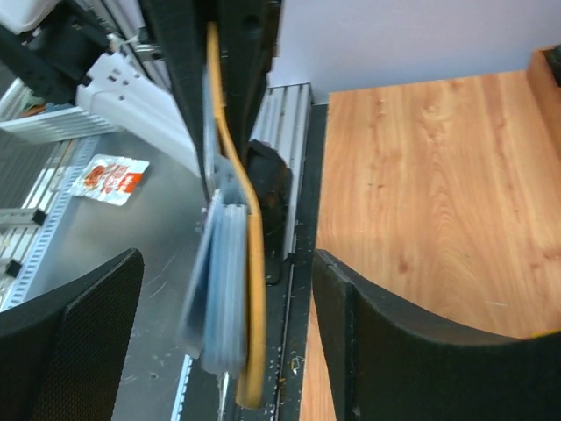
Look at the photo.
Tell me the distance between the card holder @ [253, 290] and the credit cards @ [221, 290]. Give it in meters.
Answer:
I'd say 0.010m.
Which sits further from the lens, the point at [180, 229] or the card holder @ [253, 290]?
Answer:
That would be the point at [180, 229].
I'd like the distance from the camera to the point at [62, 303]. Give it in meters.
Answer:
The point at [62, 303] sits about 0.085m away.
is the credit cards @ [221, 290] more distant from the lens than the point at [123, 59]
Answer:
No
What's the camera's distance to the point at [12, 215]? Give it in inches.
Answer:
Its depth is about 27.7in.
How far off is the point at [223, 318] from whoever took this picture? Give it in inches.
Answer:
4.4in from the camera.
